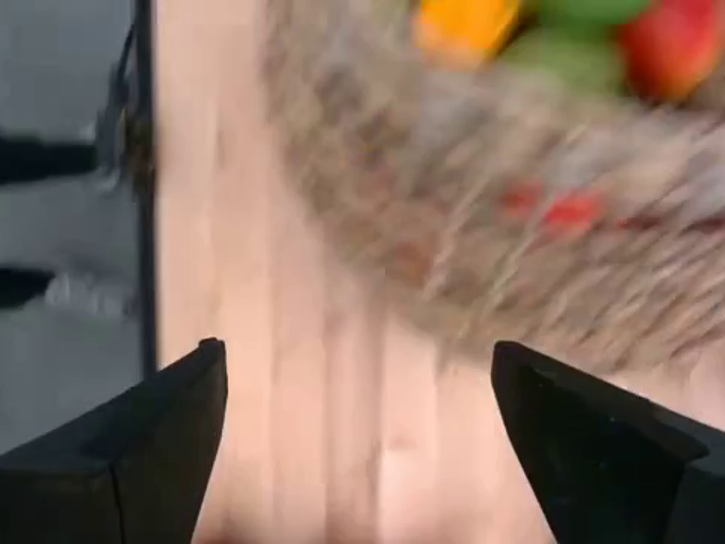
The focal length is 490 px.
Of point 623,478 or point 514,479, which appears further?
point 514,479

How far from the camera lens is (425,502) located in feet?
1.300

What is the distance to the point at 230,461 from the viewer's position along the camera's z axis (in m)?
0.413

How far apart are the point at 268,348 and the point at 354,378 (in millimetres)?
77

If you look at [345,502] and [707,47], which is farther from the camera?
[345,502]

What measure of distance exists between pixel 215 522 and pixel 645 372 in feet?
1.208

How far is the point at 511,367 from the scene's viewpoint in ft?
0.334

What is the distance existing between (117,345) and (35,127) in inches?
25.94

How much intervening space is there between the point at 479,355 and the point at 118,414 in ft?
1.114

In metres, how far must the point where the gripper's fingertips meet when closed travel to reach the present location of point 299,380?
0.310

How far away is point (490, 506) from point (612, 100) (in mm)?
306

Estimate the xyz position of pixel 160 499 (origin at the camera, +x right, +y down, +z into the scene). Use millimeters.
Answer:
(-29, 33, 68)

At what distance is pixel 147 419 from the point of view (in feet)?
0.214

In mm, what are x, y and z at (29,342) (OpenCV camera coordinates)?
(-949, 201, 1305)

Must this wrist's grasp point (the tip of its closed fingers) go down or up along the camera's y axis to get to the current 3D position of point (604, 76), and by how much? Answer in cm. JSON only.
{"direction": "up", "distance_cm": 13.8}

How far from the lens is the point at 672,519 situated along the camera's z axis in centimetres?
6.4

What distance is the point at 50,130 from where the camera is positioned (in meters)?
1.292

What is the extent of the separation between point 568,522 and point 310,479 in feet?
1.167

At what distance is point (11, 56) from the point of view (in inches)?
51.71

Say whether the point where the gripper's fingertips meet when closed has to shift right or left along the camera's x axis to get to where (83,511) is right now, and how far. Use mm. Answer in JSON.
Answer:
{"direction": "left", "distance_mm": 30}

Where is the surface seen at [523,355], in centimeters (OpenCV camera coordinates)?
(3.1, 1.7, 9.9)

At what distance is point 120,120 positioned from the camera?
374 millimetres

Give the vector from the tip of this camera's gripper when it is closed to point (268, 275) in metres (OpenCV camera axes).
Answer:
(-0.081, -0.016, 0.298)

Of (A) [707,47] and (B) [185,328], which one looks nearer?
(A) [707,47]

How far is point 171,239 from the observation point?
41.8cm

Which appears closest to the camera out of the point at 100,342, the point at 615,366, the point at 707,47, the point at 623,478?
the point at 623,478

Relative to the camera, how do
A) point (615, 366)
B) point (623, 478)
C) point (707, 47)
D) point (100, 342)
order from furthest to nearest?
point (100, 342) → point (615, 366) → point (707, 47) → point (623, 478)
